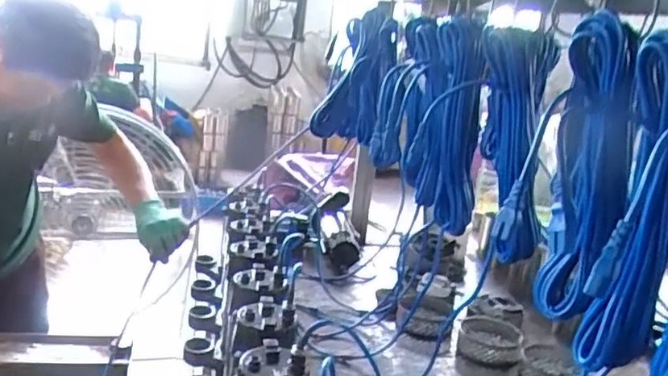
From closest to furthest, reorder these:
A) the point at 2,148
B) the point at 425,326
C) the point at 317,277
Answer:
the point at 2,148
the point at 425,326
the point at 317,277

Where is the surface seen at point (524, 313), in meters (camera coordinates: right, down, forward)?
(0.463, 0.305, 1.523)

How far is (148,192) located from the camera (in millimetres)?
1438

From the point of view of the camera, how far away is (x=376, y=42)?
155.5 cm

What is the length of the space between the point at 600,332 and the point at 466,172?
499 millimetres

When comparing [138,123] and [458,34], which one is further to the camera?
[138,123]

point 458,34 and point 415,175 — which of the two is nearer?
point 458,34

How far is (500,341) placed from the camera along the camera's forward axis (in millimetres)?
1419

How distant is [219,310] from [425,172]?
0.545 m

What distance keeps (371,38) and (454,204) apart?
566 mm

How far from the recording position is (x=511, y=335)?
145.7 centimetres

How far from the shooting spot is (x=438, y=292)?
1.516 metres

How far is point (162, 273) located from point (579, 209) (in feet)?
7.868

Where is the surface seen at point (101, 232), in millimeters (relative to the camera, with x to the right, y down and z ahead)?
(-893, 172, 2357)

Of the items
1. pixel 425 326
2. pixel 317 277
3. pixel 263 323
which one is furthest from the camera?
pixel 317 277

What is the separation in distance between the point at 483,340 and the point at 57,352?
3.144 ft

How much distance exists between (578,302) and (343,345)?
70.5 centimetres

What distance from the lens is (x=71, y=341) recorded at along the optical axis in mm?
1413

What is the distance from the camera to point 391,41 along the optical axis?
155.3 centimetres

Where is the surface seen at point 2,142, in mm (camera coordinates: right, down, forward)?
(-705, -97, 1302)

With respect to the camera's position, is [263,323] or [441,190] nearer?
[263,323]

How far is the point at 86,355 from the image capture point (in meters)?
1.377

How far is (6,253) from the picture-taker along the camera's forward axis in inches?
55.88
